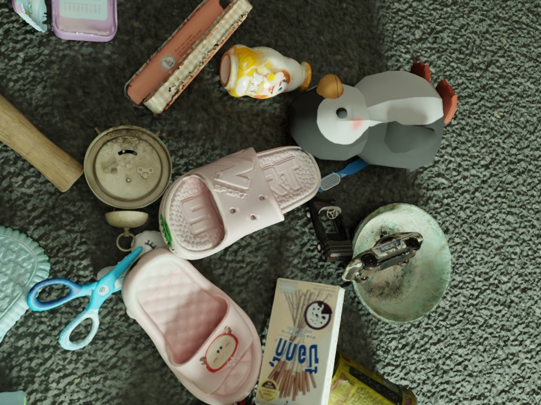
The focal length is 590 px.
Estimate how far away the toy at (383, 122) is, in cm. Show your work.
Edge pixels: (292, 101), (451, 119)
Real span parallel to the image plane ~ 20.0 cm
Span in the image = sqrt((451 - 292)**2 + (119 - 101)**2) = 160 px
Distance = focal length * real span / span in the image = 590 * 20.0 / 160 = 73.8 cm
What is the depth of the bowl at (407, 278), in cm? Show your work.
Edge pixels: (401, 202), (401, 323)
Real span parallel to the image plane ~ 15.9 cm
Span in the image = 323 - 202 = 121 px
Distance = focal length * real span / span in the image = 590 * 15.9 / 121 = 77.5 cm
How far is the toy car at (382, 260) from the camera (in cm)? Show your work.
Edge pixels: (342, 274), (423, 238)
Real span parallel to the image plane ~ 10.8 cm
Span in the image = sqrt((423 - 342)**2 + (274 - 238)**2) = 89 px
Distance = focal length * real span / span in the image = 590 * 10.8 / 89 = 71.6 cm
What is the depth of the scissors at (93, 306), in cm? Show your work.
Edge pixels: (28, 293), (140, 254)
Real span parallel to the image plane ~ 12.3 cm
Span in the image = sqrt((140 - 28)**2 + (293 - 254)**2) = 119 px
Distance = focal length * real span / span in the image = 590 * 12.3 / 119 = 61.0 cm
